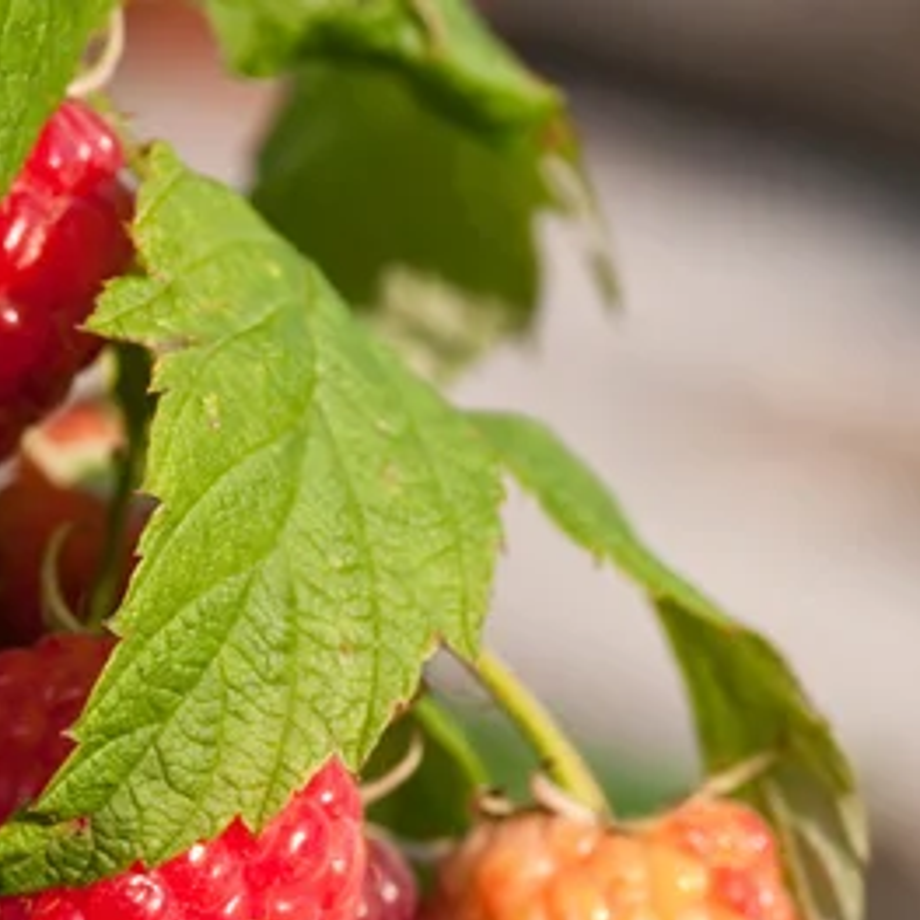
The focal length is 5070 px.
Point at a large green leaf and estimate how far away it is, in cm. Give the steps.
Pixel: (260, 554)
Edges: (169, 855), (323, 281)
Span in the image = sqrt((323 - 169)^2 + (855 - 281)^2) = 594 px
Real span: about 2.5 cm
Depth = focal length * real span / span in the image = 5070 * 2.5 / 594 = 21.3 cm
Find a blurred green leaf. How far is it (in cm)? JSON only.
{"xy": [729, 694], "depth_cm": 24.2}
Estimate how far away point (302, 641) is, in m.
0.21
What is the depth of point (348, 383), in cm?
21.8
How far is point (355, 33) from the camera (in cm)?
24.8
